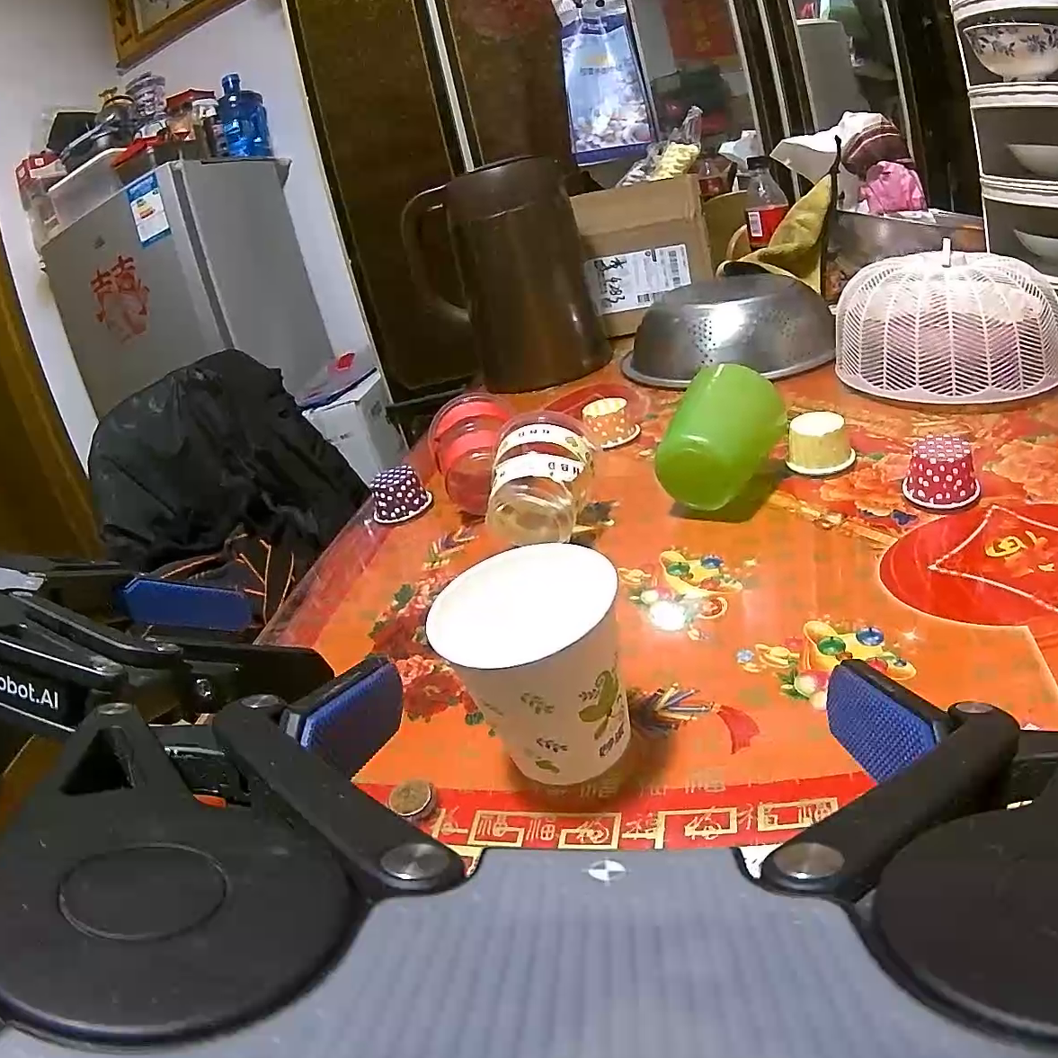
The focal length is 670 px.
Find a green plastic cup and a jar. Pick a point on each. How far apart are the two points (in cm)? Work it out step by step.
Green plastic cup: at (726, 426), depth ≈ 40.1 cm
Jar: at (542, 475), depth ≈ 39.3 cm
Offset in the image plane ≈ 11.4 cm
Depth offset = 40.1 − 39.3 = 0.8 cm
Total distance = √(offset in the image plane² + depth offset²) = √(11.4² + 0.8²) = 11.4 cm
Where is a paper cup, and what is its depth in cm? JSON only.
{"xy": [527, 633], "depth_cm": 22.1}
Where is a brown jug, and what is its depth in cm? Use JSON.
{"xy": [537, 328], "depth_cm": 72.2}
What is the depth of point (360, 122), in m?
1.15
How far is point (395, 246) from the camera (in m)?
1.29
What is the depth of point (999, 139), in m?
0.55
